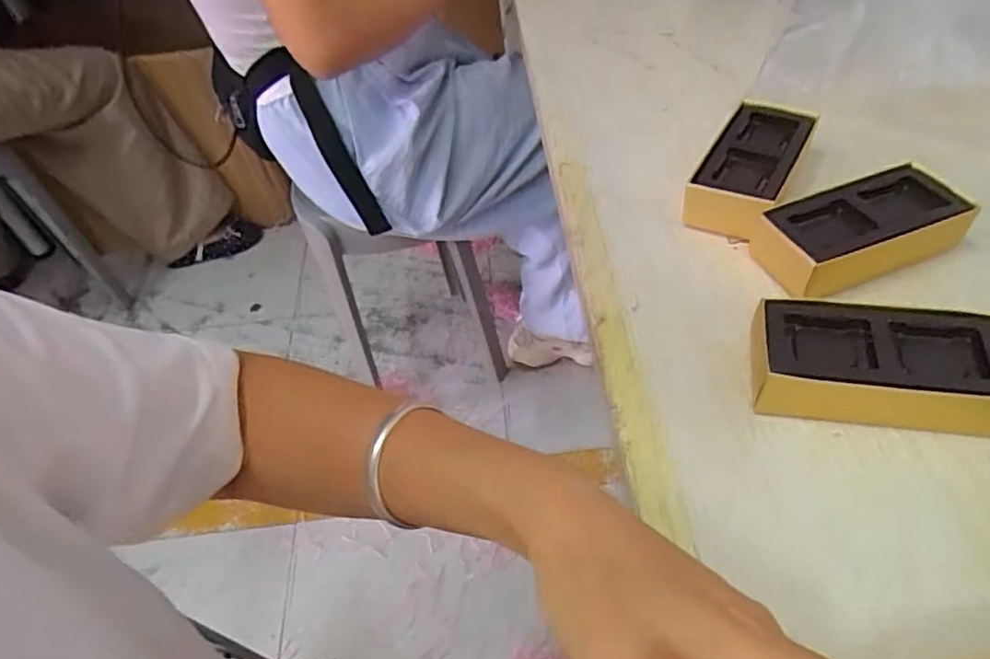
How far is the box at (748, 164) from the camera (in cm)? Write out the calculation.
Edges: (776, 107), (711, 234)
Physical size ~ 9.7 cm
Size in pixels = sqrt((776 - 711)**2 + (234 - 107)**2) = 143 px
Focal length ~ 630 px
Depth = focal length * physical size / size in pixels = 630 * 9.7 / 143 = 42.7 cm
